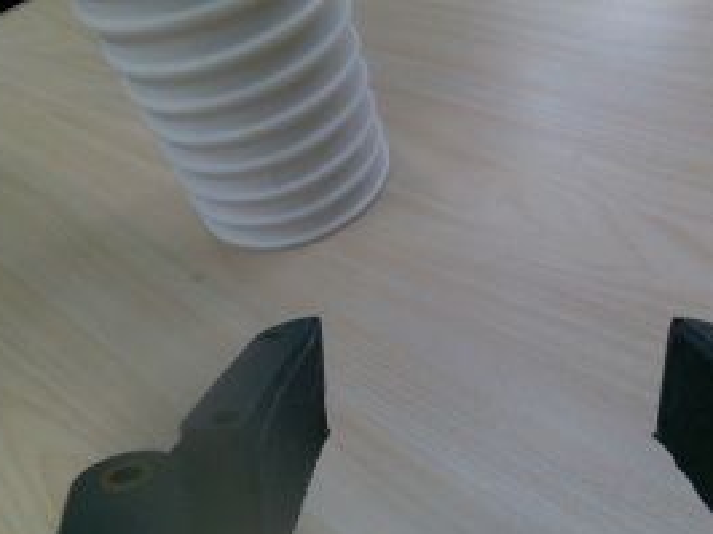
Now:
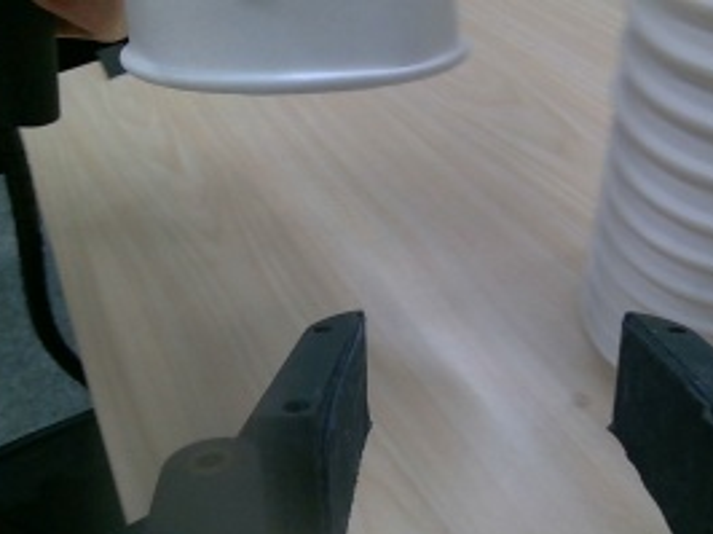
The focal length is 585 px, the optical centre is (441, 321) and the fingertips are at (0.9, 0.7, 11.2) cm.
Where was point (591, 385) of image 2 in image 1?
[209, 263]
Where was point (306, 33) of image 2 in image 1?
out of view
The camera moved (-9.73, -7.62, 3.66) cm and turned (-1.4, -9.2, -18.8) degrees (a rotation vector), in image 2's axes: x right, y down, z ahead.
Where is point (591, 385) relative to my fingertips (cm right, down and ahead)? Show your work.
In image 1: (209, 263)
Lens distortion: small
Without the rotation = (209, 263) rotated by (1.4, 9.2, 18.8) degrees = (341, 198)
Shift in x = 341 - 591 = -250 px
Pixels from centre = 341 - 441 = -100 px
Depth = (focal length * move right - pixels from centre * move ahead) / shift = (585 * (-9.73) - (-100) * 3.66) / (-250) = (-5692.05 - (-366)) / (-250) = -5326.05 / (-250) = 21.3 cm
Right of the camera = (x - centre x) * depth / focal length = (591 - 441) * 21.3 / 585 = 5.5 cm
Down from the camera = (y - centre y) * depth / focal length = (385 - 321) * 21.3 / 585 = 2.3 cm
Offset = (right, down, depth) - fingertips = (5.5, 2.3, 21.3) - (0.9, 0.7, 11.2) = (4.6, 1.6, 10.1) cm
Between the fingers? no
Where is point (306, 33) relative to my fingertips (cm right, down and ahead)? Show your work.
In image 1: out of view, so can't triangulate
Depth by eye ~ 11.8 cm
Right of the camera = (x - centre x) * depth / focal length = (306 - 441) * 11.8 / 585 = -2.7 cm
Down from the camera = (y - centre y) * depth / focal length = (33 - 321) * 11.8 / 585 = -5.8 cm
Offset = (right, down, depth) - fingertips = (-2.7, -5.8, 11.8) - (0.9, 0.7, 11.2) = (-3.6, -6.5, 0.6) cm
Between the fingers? no
